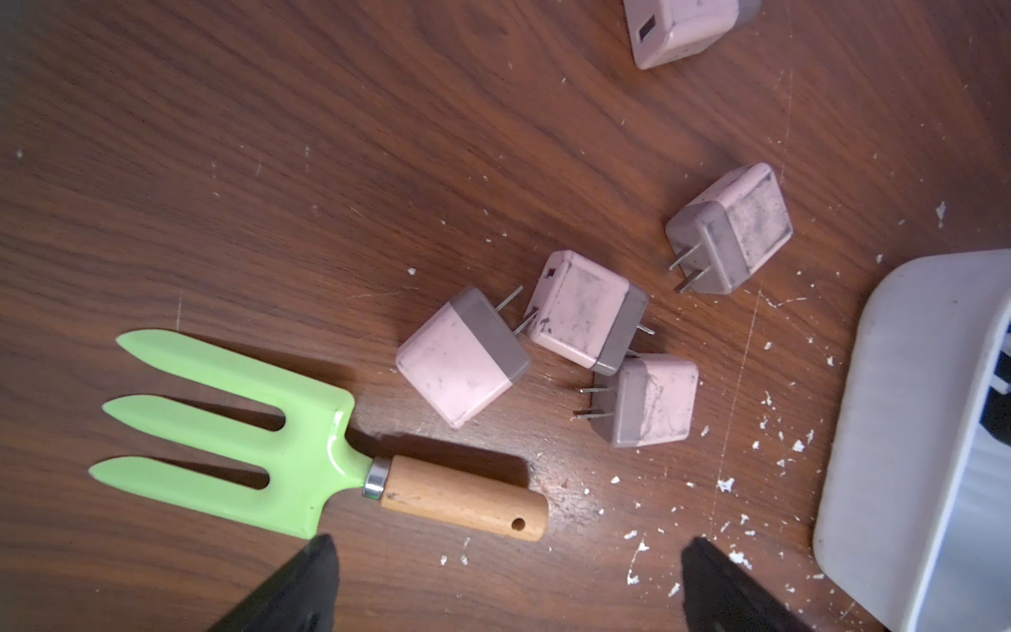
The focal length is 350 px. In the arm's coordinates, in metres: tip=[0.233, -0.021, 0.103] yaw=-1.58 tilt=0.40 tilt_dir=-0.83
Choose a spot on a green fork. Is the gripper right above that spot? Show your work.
Green fork: pixel (307, 457)
Going straight down, the gripper lands at: (462, 429)
Gap right in the picture ≈ -0.064 m
Gap up in the picture ≈ -0.008 m
Picture right, in the arm's axes = (cos(yaw), sin(yaw)) = (cos(-1.58), sin(-1.58)) = (-0.009, -1.000)
Picture up, in the arm's axes = (-sin(yaw), cos(yaw)) = (1.000, -0.009)
Move = gap right × picture right + gap up × picture up = -0.064 × (-0.009, -1.000) + (-0.008) × (1.000, -0.009) = (-0.007, 0.064) m
Target = tip + move = (0.233, -0.021) + (-0.007, 0.064) = (0.226, 0.043) m
Length of the move = √((-0.007)² + 0.064²) = 0.064 m
Lined up (within 0.02 m)? 0.064 ≥ 0.02, so no
